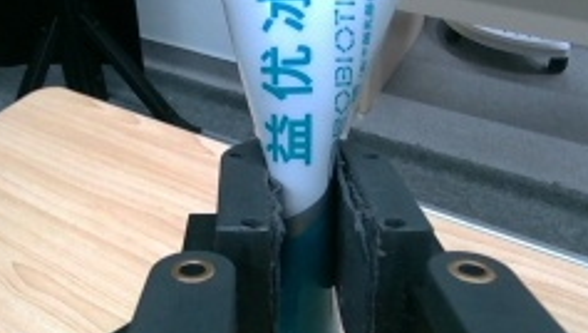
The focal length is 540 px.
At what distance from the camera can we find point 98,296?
0.34m

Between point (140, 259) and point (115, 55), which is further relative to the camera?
point (115, 55)

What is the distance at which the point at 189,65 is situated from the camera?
66.15 inches

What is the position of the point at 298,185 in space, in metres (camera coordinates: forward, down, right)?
(0.091, 0.003, 0.001)

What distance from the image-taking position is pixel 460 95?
1600 millimetres

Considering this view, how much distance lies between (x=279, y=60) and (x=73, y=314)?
0.986 ft

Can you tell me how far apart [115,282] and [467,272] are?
31.4 cm

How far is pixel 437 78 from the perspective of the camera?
1.67 metres

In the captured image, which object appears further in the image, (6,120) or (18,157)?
(6,120)

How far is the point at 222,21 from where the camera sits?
154.3 cm

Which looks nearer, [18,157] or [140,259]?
[140,259]

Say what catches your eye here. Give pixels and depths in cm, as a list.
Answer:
- white tube [311,41]: 8.2 cm

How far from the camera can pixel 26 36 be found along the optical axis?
1492 mm

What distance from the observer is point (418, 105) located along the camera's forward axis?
1.56 metres

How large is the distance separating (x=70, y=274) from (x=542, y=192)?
1188mm

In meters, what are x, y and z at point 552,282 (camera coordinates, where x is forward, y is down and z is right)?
(0.361, 0.074, 0.165)

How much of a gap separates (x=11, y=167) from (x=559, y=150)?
4.383 ft

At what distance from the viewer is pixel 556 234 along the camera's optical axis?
1203 mm
